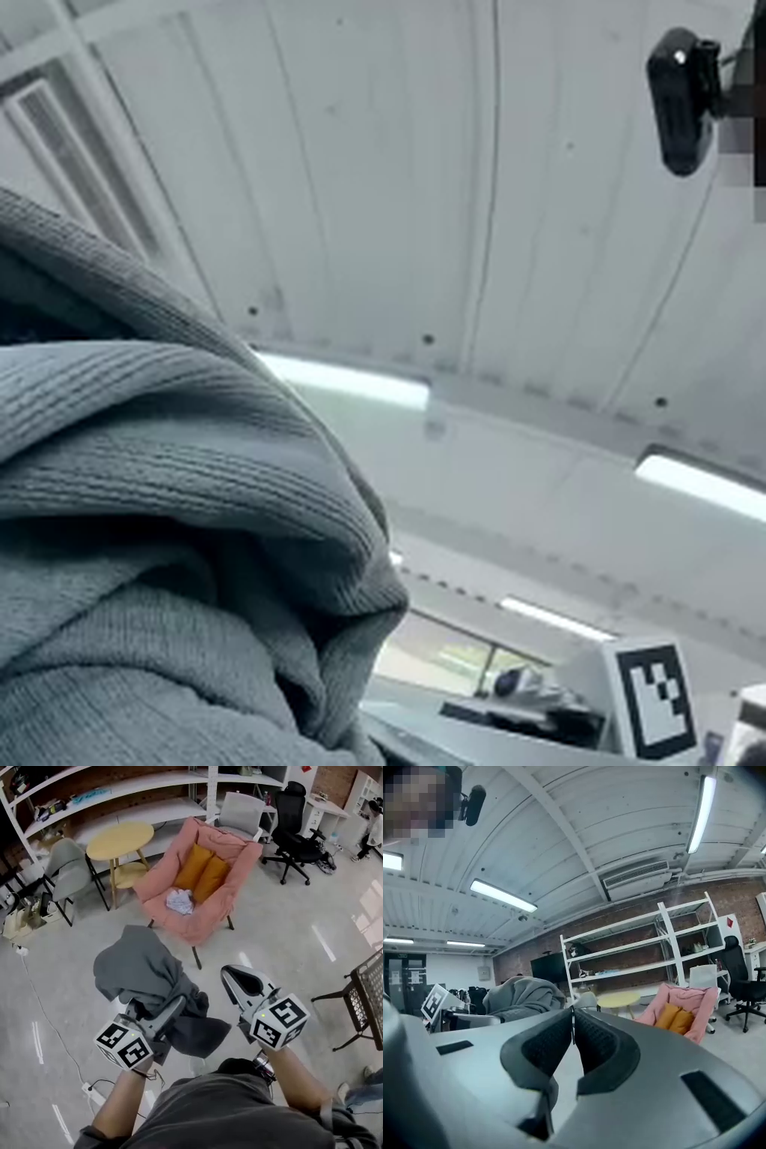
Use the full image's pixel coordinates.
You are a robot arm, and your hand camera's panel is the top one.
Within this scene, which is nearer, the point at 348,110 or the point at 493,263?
the point at 348,110

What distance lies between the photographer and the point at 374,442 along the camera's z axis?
347.3cm

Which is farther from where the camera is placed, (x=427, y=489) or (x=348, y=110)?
(x=427, y=489)

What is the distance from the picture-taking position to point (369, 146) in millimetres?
1791

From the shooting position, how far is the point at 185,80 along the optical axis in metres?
1.65

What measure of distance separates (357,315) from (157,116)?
1.36 meters

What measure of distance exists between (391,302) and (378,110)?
3.091ft

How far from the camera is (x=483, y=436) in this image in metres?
3.01

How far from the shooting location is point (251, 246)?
2.32 metres

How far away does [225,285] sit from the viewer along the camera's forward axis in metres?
2.58

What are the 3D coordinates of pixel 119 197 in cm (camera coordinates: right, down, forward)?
(-120.6, -100.4, 201.7)

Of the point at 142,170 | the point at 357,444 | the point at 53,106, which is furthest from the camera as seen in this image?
the point at 357,444

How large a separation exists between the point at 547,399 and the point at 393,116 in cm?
151.6

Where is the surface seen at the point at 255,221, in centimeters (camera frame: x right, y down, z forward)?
(-56.3, -79.8, 218.9)

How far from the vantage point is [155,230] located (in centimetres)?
231.6

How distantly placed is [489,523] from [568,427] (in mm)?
1690

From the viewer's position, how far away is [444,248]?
81.63 inches

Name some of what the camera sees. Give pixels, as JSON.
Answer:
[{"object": "cloth", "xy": [97, 719]}]
